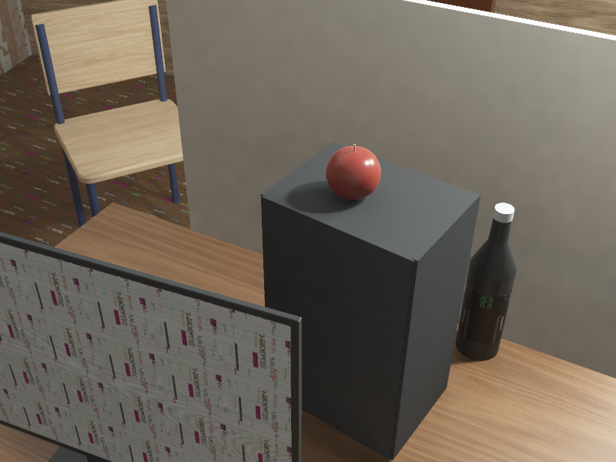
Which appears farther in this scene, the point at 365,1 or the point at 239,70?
the point at 239,70

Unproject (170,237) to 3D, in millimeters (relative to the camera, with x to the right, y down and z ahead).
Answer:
(-292, 14, 1593)

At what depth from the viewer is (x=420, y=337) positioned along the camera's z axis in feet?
3.399

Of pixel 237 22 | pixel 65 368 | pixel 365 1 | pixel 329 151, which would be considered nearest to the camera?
pixel 65 368

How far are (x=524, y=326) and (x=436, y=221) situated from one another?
80.3 cm

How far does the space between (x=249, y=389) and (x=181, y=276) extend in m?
0.700

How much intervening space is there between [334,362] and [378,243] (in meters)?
0.251

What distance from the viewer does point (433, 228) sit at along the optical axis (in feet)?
3.177

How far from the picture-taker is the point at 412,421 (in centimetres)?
116.3

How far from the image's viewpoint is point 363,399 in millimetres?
1115

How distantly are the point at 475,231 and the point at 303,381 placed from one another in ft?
1.989

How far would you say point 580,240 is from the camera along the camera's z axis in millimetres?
1497

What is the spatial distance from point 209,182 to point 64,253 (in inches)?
44.04

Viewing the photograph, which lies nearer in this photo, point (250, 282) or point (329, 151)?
point (329, 151)

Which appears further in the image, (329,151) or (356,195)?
(329,151)

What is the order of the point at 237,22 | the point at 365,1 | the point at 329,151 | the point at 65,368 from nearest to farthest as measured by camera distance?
1. the point at 65,368
2. the point at 329,151
3. the point at 365,1
4. the point at 237,22

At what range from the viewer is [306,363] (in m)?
1.154

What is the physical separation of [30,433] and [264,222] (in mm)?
456

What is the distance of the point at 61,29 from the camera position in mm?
2480

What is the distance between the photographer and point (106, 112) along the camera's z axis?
2.714 meters

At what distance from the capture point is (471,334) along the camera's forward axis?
1288mm

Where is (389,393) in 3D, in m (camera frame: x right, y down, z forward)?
(0.116, 0.232, 1.071)

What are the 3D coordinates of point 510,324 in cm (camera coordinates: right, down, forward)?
(45.7, 21.2, 169.8)
